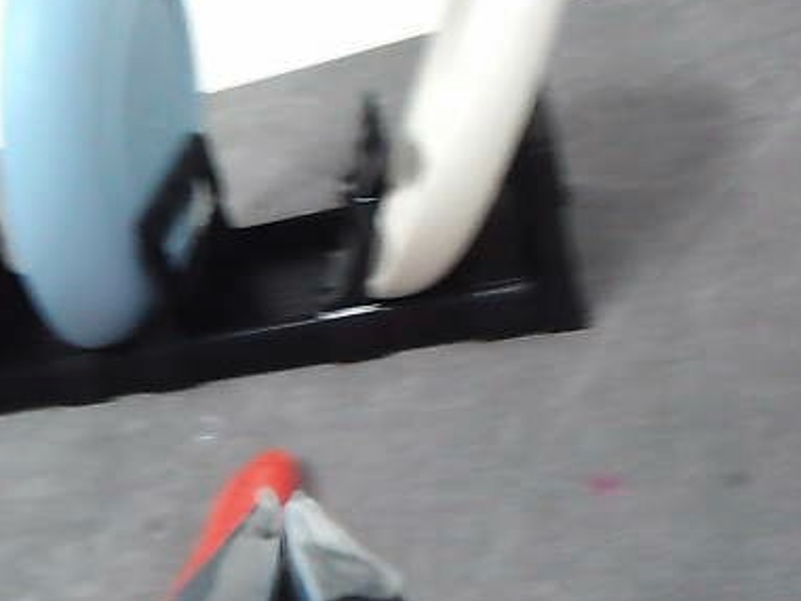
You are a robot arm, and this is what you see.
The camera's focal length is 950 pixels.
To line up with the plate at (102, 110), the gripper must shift left.
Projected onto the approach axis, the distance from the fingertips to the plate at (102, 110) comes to 23.4 centimetres.
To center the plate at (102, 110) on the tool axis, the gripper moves 6.5 centimetres to the left and 2.6 centimetres up.
